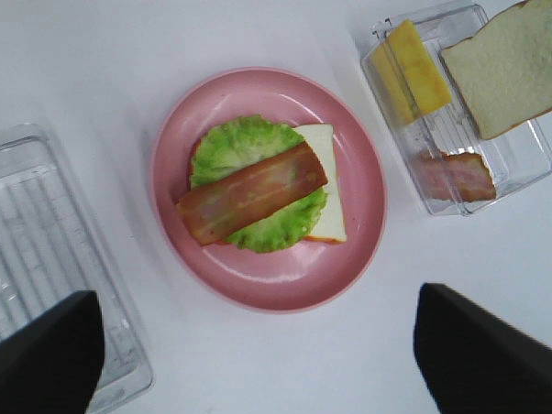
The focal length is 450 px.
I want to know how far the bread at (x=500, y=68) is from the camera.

44.4 cm

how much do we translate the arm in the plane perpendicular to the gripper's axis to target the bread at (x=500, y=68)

right: 24.2 cm / up: 3.5 cm

